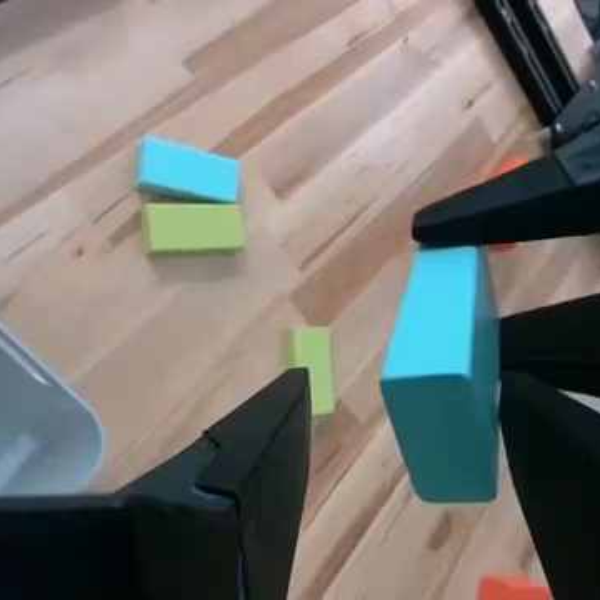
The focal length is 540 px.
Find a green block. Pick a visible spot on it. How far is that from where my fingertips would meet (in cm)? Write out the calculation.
Where the fingertips would meet: pixel (422, 399), depth ≈ 11.0 cm
Green block: pixel (189, 227), depth ≈ 33.7 cm
Ahead = object depth − fingertip depth = 33.7 − 11.0 = 22.7 cm
Right of the fingertips ≈ -12.4 cm
Down from the fingertips ≈ -6.7 cm
Straight-line distance = √(ahead² + right² + down²) = √(22.7² + (-12.4)² + (-6.7)²) = 26.7 cm
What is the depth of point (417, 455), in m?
0.09
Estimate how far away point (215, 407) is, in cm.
35.0
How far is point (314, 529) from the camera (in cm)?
38.2
